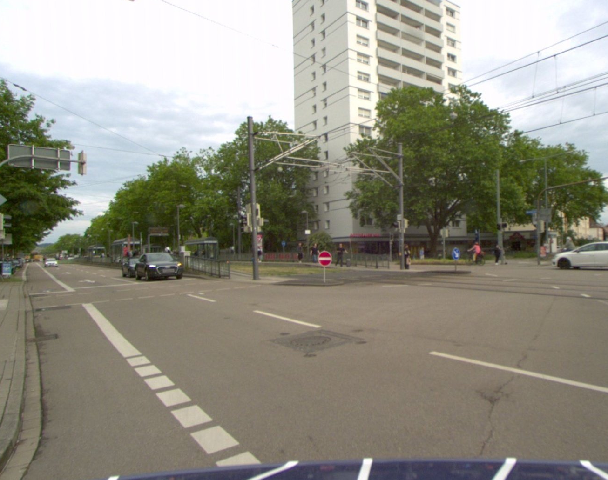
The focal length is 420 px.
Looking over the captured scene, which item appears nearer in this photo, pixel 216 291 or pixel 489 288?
pixel 489 288

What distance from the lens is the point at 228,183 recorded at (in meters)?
66.9

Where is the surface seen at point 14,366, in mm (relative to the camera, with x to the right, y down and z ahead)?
(-4486, 2023, 7546)

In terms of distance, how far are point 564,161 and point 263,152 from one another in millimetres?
48290

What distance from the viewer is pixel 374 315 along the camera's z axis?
10121 mm

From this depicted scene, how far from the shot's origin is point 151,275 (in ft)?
81.6

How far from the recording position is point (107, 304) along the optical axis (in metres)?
15.6

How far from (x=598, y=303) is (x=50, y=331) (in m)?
13.3

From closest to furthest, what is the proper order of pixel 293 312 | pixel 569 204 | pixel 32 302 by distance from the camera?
pixel 293 312 → pixel 32 302 → pixel 569 204

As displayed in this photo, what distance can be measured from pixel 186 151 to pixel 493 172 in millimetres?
55198

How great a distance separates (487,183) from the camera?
4143 cm

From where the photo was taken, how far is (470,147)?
138 ft

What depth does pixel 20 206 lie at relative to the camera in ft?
102

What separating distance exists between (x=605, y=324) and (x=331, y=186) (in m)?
60.5

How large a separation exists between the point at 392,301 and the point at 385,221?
42.9 m

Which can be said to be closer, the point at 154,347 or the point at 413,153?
the point at 154,347

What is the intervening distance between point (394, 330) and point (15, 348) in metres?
7.25

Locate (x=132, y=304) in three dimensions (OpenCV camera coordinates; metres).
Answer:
(-5.53, 2.17, 15.31)

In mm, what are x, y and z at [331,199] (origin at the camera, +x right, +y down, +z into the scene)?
(5030, -6294, 66992)

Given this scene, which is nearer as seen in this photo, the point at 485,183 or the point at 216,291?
the point at 216,291

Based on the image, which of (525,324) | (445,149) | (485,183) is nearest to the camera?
(525,324)

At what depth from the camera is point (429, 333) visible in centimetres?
770

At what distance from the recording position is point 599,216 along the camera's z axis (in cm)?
5555
